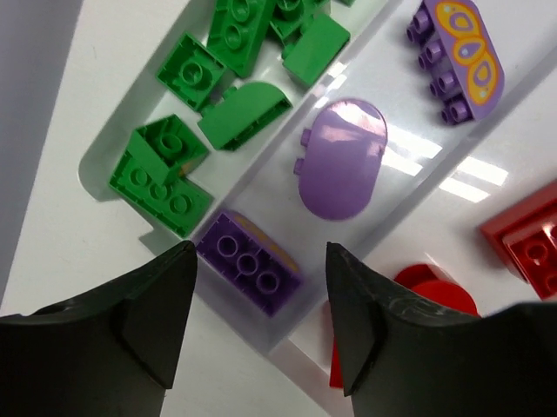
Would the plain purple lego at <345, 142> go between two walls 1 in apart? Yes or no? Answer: No
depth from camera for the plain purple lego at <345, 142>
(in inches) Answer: Relative to the camera, the plain purple lego at <345, 142> sits at a depth of 6.7 in.
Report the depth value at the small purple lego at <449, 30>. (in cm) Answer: The z-distance from the camera to the small purple lego at <449, 30> is 15.7 cm.
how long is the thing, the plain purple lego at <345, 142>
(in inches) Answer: In real life, the plain purple lego at <345, 142> is about 2.4 in long.
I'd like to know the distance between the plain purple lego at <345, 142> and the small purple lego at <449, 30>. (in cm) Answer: The distance separating the plain purple lego at <345, 142> and the small purple lego at <449, 30> is roughly 6.9 cm.
